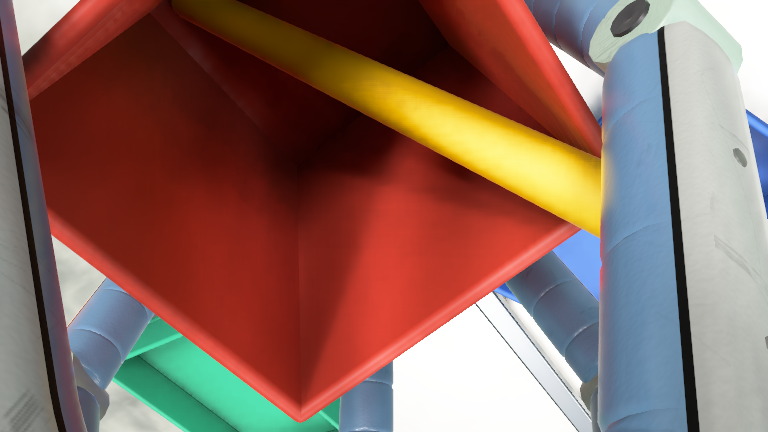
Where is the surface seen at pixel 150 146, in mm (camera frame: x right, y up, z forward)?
(-45, 13, 115)

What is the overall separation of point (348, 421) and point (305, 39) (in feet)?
0.297

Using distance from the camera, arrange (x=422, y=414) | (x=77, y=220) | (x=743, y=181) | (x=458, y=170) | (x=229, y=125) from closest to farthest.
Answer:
1. (x=743, y=181)
2. (x=77, y=220)
3. (x=458, y=170)
4. (x=229, y=125)
5. (x=422, y=414)

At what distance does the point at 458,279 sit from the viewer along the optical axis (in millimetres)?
98

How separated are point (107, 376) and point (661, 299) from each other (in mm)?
112

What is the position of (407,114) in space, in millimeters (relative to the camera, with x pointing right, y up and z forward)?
(4, 17, 102)

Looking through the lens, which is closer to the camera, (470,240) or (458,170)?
(470,240)

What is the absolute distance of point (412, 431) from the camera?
0.490m

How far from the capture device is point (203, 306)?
0.312 ft

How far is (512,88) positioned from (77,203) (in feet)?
0.263

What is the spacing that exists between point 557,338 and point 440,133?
5.9cm

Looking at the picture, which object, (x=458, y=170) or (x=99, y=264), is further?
(x=458, y=170)

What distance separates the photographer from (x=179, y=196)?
11.2 centimetres

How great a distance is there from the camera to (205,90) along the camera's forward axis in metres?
0.165

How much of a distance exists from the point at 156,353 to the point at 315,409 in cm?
36.7

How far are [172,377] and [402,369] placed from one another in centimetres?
17.3

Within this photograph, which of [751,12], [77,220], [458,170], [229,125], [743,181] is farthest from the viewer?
[751,12]

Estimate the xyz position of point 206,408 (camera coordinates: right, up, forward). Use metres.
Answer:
(-0.139, -0.150, 0.463)

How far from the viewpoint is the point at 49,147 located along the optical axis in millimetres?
87

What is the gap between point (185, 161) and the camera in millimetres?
124

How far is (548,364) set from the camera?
0.426 metres

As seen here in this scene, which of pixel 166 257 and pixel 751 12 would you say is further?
pixel 751 12

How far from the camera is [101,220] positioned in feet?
0.284
